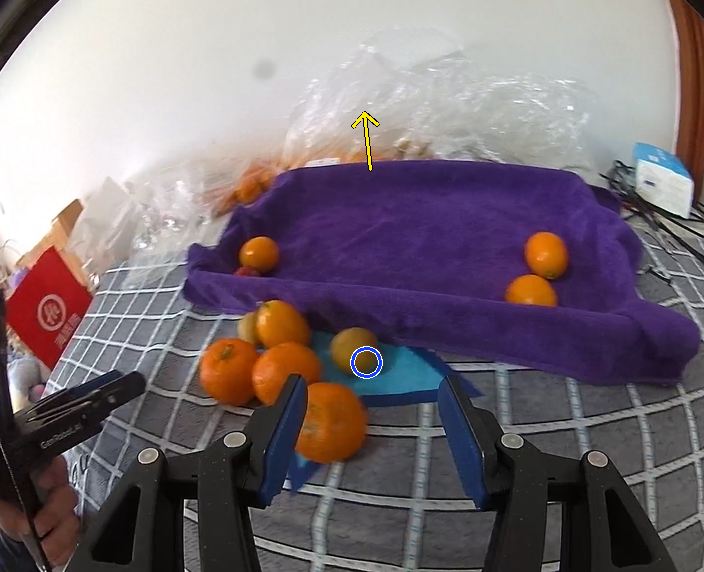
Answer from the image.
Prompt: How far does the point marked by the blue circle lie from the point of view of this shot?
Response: around 16.4 cm

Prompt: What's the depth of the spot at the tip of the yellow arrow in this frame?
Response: around 37.4 cm

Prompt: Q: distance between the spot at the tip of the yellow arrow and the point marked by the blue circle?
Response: around 35.2 cm

